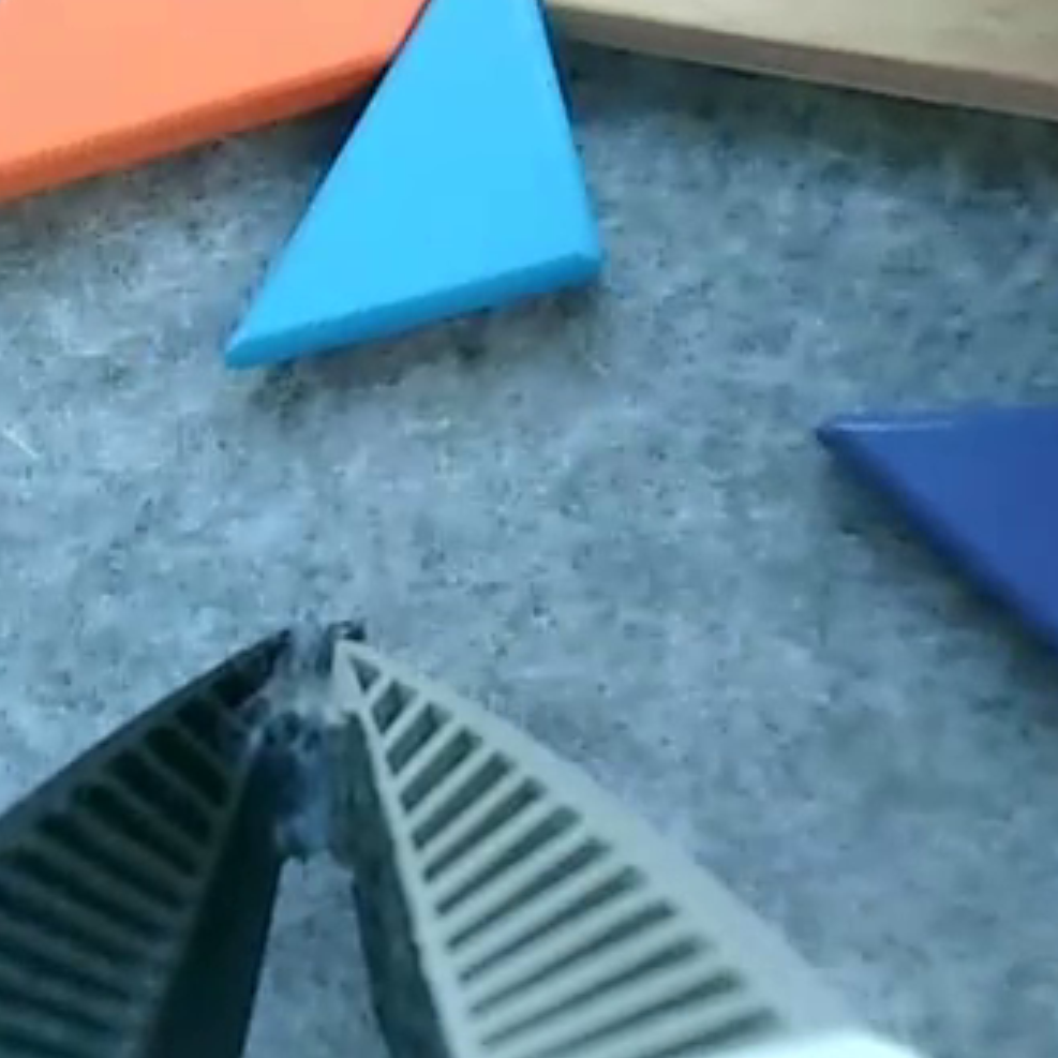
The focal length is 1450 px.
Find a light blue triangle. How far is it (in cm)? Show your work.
Position in the image: (455, 210)
Opposite edges: (357, 122), (601, 266)
Apparent size = √((601 - 357)² + (266 - 122)²) = 283 px
True size ≈ 2.5 cm
Depth = focal length × true size / apparent size = 1450 × 2.5 / 283 = 12.8 cm
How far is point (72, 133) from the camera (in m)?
0.131
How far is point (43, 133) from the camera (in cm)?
13.2
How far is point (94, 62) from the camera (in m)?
0.131
